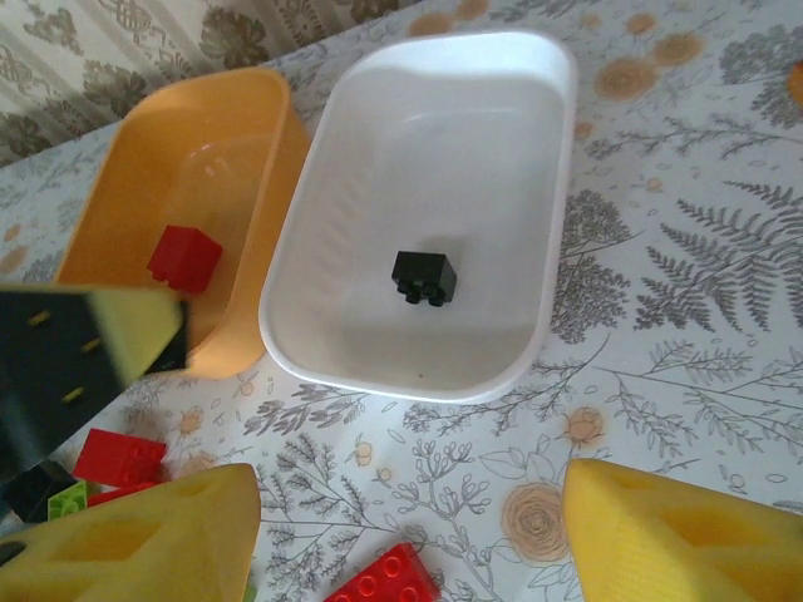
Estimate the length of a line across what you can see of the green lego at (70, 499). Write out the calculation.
Actual span ≈ 3.1 cm
Opposite edges: (48, 511), (88, 491)
Span in the image = √((88 − 48)² + (511 − 491)²) = 45 px
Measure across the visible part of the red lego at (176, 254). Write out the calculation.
Actual span ≈ 4.4 cm
Opposite edges: (157, 245), (212, 272)
Span in the image = √((212 − 157)² + (272 − 245)²) = 61 px
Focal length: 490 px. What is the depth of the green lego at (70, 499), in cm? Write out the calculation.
Distance from the camera = focal length × actual span ÷ span in the image = 490 × 3.1 ÷ 45 = 33.8 cm
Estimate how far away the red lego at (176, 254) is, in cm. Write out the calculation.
Distance from the camera = focal length × actual span ÷ span in the image = 490 × 4.4 ÷ 61 = 35.3 cm
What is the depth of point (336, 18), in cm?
47.5
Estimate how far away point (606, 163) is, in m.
0.328
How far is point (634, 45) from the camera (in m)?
0.361
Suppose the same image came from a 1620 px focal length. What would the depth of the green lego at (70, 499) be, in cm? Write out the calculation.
Distance from the camera = focal length × actual span ÷ span in the image = 1620 × 3.1 ÷ 45 = 111.6 cm
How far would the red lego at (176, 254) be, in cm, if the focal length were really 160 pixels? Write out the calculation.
Distance from the camera = focal length × actual span ÷ span in the image = 160 × 4.4 ÷ 61 = 11.5 cm
